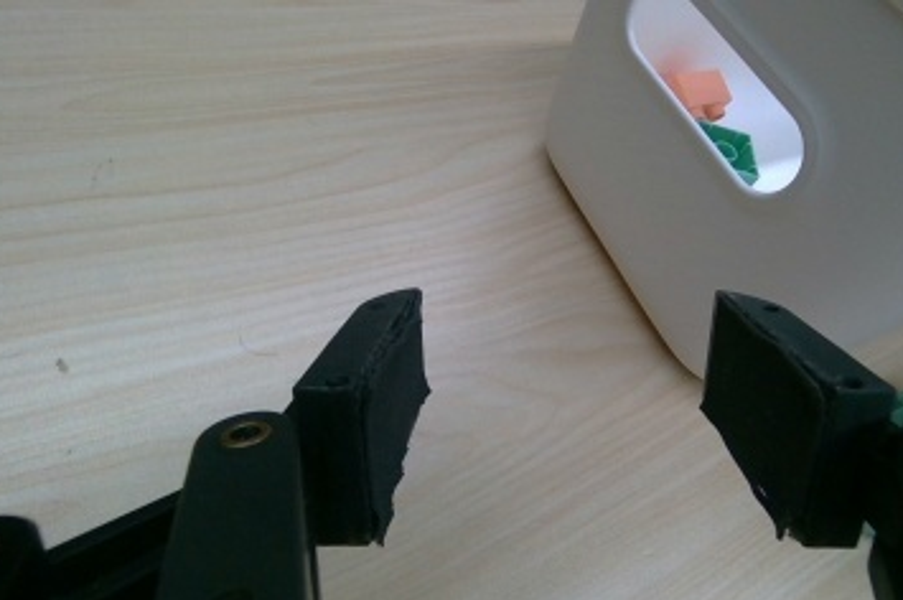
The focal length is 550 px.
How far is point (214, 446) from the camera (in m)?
0.066
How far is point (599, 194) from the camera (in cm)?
23.6
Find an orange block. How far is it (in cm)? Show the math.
Pixel: (698, 85)
Edges: (691, 72), (714, 118)
Size in pixels = sqrt((714 - 691)**2 + (118 - 72)**2) = 51 px
True size ~ 2.7 cm
Distance = focal length * true size / size in pixels = 550 * 2.7 / 51 = 29.1 cm
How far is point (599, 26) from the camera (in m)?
0.207
